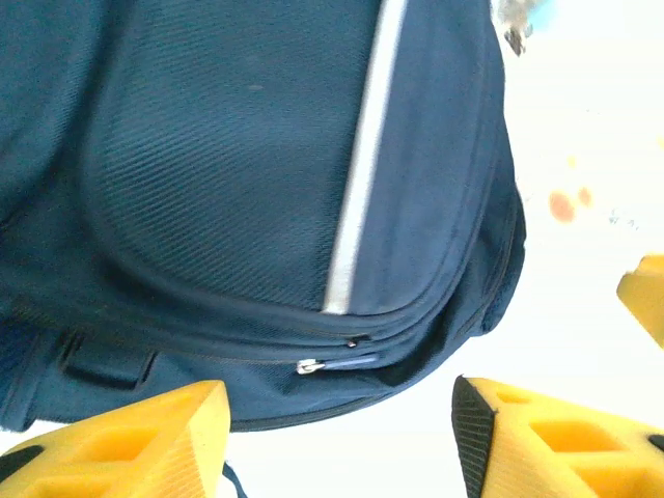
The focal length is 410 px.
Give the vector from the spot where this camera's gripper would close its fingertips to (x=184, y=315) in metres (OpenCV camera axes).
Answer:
(-0.057, -0.010, 0.054)

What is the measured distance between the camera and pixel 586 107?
1.411 ft

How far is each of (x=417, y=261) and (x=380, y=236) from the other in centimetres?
2.5

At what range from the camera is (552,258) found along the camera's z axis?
36.6 cm

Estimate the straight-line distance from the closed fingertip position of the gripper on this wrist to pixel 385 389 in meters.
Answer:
0.114

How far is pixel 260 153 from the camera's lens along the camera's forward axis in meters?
0.161

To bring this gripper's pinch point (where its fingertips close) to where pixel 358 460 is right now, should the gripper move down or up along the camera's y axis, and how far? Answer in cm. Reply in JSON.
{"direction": "down", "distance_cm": 10.1}

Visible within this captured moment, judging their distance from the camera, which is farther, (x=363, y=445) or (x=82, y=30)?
(x=363, y=445)

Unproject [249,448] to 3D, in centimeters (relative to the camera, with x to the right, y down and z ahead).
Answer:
(-5.0, 11.6, 23.3)

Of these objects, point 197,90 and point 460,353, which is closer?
point 197,90

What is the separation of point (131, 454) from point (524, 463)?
0.218 feet

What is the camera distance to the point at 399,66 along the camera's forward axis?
19.5 centimetres

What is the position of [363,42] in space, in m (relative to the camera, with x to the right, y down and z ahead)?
(0.013, -0.099, 0.192)

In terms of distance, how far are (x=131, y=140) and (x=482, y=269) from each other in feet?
0.644

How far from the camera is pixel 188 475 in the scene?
70 mm

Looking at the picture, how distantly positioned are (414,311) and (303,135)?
3.74 inches

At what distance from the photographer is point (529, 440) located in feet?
0.207

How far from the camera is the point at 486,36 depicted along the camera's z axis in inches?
8.97

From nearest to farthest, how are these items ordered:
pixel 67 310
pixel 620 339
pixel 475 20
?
pixel 67 310 → pixel 475 20 → pixel 620 339

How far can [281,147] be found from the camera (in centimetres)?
16.6

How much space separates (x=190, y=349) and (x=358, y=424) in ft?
0.494

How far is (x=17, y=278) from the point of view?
131 mm

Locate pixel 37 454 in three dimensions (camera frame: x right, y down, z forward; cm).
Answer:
(-4.6, 3.2, 6.2)

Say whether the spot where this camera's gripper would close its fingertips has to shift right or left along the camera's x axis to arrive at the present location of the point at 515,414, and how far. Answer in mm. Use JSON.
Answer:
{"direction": "right", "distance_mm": 30}

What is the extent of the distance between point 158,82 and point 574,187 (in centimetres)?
39.1

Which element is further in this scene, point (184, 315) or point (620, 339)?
point (620, 339)

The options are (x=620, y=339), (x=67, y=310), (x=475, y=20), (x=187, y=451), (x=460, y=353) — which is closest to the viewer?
(x=187, y=451)
